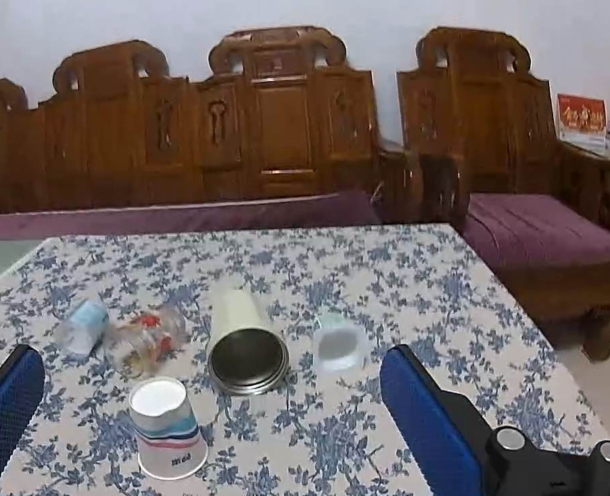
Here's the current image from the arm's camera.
how far away is pixel x=78, y=44 from the camera in this shot
I need it in centimeters. Answer in JSON. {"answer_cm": 142.1}
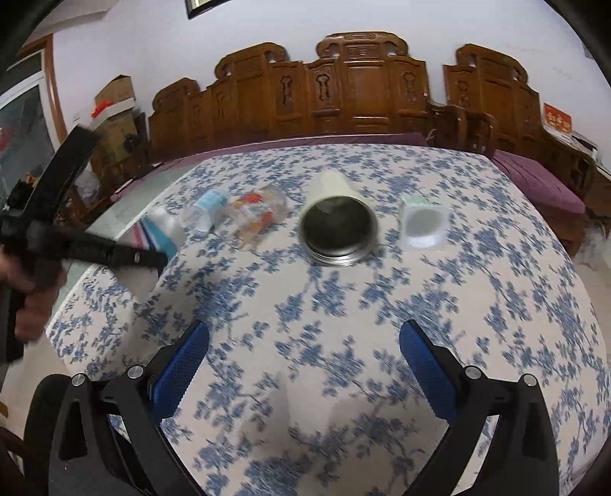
how far away is pixel x=247, y=235 from the camera in this shot
I need it in centimeters. Answer in JSON. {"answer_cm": 32.4}
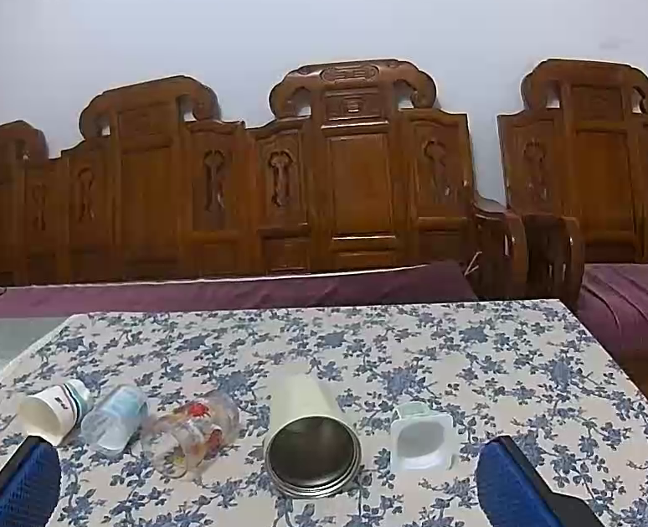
how far away is pixel x=309, y=41 from the camera in this shot
I need it in centimeters. Answer in JSON. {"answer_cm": 156.5}
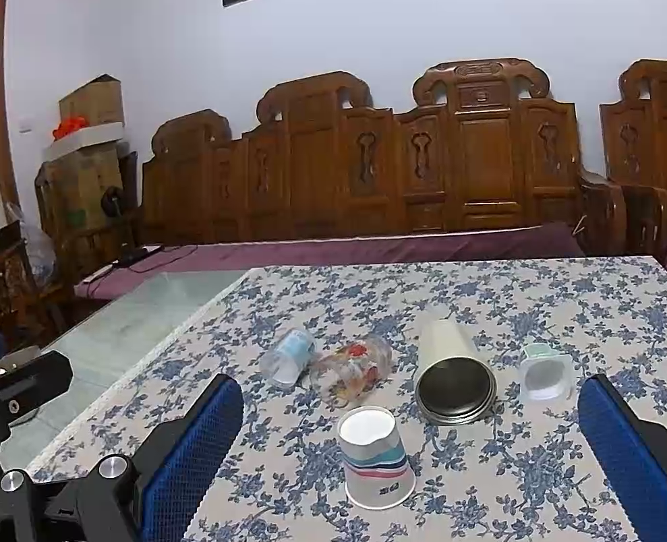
how far away is pixel x=270, y=489 from the camera in this shot
I need it in centimeters. Answer in JSON. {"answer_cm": 39.4}
